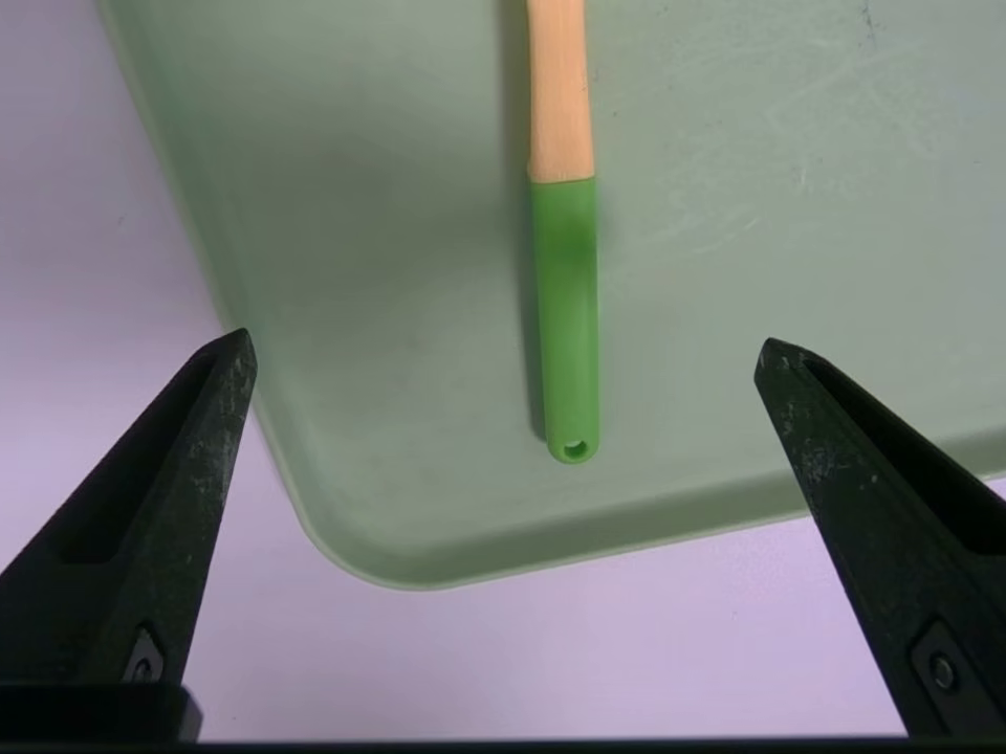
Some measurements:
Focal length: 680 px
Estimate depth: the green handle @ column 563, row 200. 148 millimetres
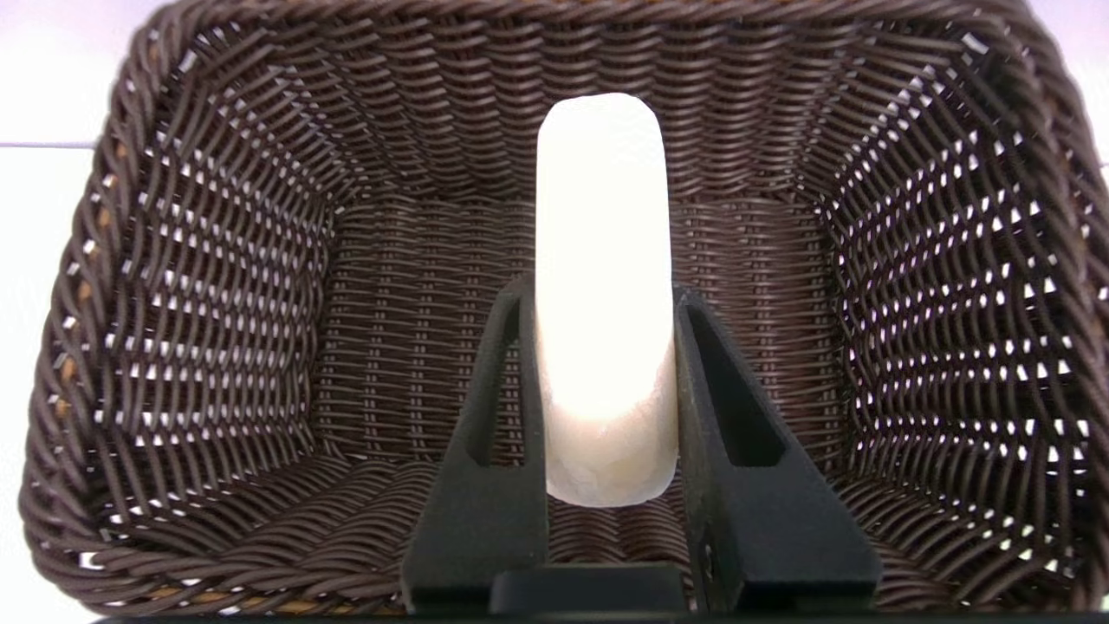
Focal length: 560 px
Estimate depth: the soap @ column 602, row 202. 154 millimetres
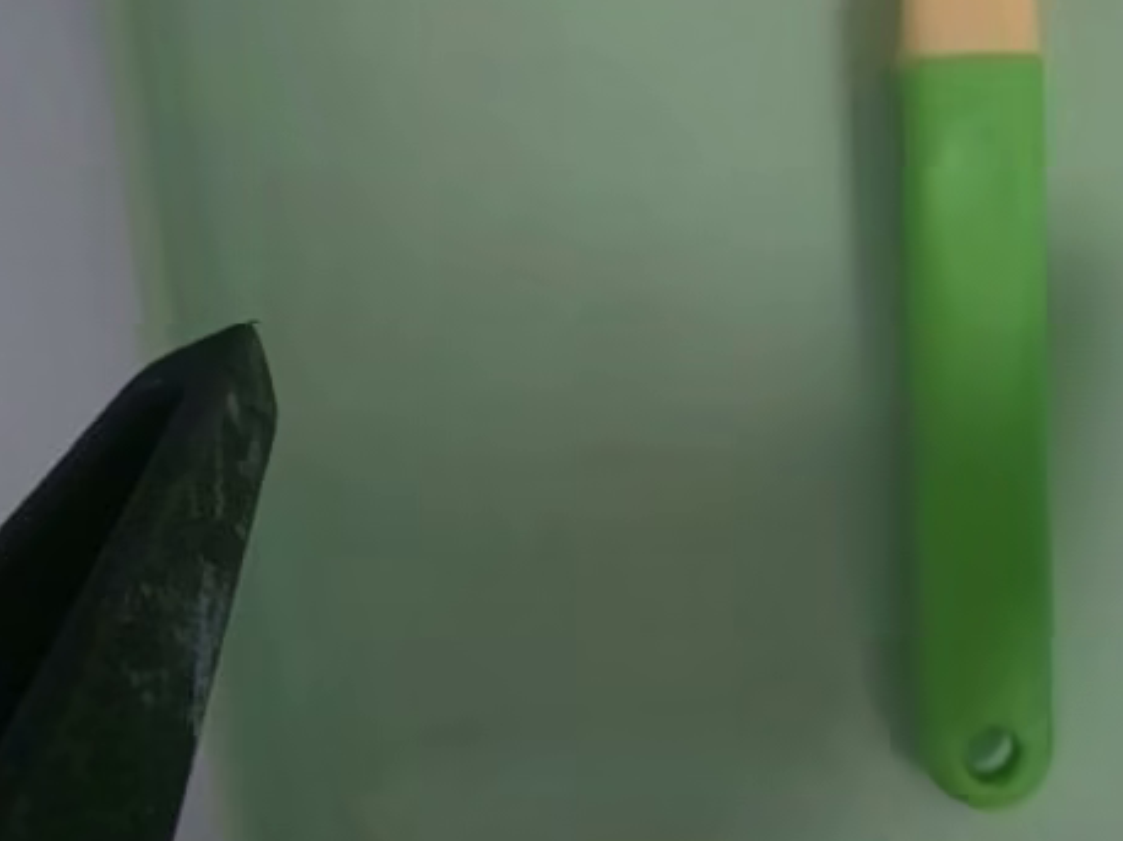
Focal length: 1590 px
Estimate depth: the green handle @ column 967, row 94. 154 millimetres
